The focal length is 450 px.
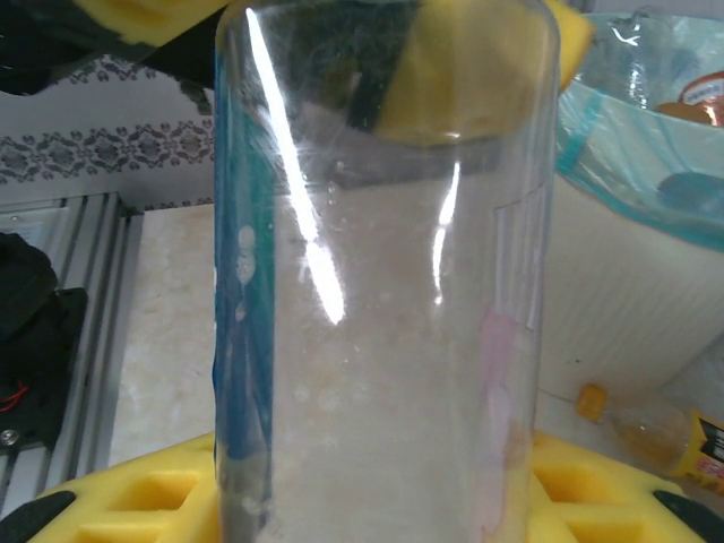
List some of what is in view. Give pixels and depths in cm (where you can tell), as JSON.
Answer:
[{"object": "clear bottle", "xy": [243, 283]}, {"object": "orange bottle", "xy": [651, 428], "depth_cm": 38.7}]

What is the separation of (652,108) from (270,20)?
1.728ft

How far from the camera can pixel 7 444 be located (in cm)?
39.0

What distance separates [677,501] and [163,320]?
0.526 m

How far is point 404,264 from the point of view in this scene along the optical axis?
0.063 m

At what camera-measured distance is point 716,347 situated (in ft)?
1.673

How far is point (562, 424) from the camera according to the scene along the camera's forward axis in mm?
434

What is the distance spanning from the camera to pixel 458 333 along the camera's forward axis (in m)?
0.063

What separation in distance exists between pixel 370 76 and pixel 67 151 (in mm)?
720

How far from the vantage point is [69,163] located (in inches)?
25.19

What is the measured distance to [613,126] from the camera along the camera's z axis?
0.893ft

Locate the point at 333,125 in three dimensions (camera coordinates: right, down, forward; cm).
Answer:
(-0.4, -2.2, 6.4)

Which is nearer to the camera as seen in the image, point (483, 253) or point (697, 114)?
point (483, 253)

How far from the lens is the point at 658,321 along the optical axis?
13.80 inches

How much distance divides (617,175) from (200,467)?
0.303 metres

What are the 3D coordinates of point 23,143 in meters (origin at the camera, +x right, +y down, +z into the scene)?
(-0.465, -0.183, 0.603)

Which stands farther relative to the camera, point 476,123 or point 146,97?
point 146,97

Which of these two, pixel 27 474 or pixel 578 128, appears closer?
pixel 578 128
